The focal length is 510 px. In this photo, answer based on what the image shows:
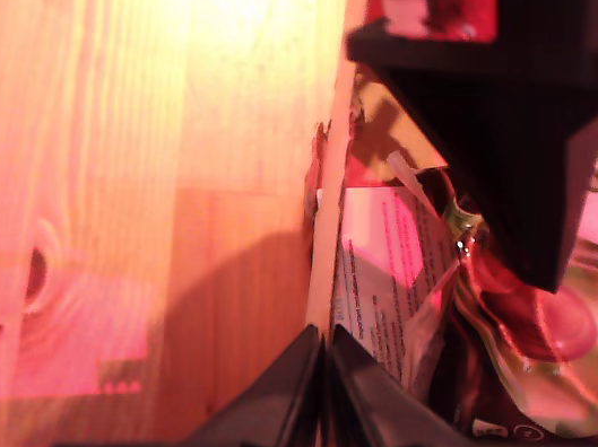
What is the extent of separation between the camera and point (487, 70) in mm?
81

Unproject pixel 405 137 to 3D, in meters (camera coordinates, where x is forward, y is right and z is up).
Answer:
(0.177, 0.037, 0.030)

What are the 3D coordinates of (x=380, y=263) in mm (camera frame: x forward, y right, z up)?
(162, 26, -13)

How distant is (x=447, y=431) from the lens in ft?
0.265

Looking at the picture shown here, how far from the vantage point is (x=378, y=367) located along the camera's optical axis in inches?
4.12

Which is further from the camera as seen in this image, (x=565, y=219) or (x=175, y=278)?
(x=175, y=278)

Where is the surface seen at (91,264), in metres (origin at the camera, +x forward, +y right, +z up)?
(0.169, -0.068, -0.013)

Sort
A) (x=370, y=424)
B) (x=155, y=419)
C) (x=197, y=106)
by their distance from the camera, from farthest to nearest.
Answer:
(x=197, y=106), (x=155, y=419), (x=370, y=424)

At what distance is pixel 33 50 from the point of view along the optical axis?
7.22 inches

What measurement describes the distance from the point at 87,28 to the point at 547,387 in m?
0.188

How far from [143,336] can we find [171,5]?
4.82 inches

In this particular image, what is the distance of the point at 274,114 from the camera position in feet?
0.630

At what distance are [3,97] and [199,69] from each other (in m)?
0.066

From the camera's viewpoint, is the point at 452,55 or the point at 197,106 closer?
the point at 452,55

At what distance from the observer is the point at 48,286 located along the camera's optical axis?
16.6 centimetres

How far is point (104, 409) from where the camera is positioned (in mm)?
159

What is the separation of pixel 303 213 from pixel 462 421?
0.281 ft

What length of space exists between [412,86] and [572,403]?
87 millimetres

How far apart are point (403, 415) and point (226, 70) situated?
0.147 m

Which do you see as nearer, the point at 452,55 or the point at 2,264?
the point at 452,55

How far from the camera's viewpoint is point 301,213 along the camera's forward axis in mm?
184

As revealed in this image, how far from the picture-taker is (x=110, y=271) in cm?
16.9

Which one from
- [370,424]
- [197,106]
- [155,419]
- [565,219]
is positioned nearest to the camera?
[370,424]
